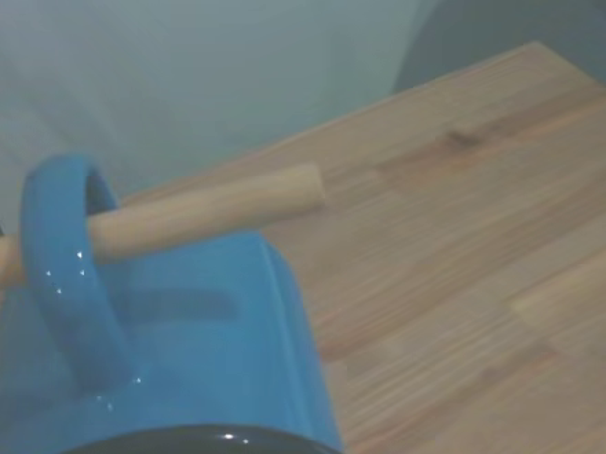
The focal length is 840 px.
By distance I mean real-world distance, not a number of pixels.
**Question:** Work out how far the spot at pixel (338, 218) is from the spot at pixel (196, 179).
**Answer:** 9.0 centimeters

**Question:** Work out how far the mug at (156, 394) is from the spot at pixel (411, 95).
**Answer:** 43.6 centimeters

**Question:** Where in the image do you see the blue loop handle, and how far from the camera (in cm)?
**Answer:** (73, 270), 15.0 centimeters

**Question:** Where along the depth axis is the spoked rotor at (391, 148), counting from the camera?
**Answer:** not in frame

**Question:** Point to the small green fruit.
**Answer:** not in frame

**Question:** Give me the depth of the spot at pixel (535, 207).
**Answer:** 48.2 centimeters

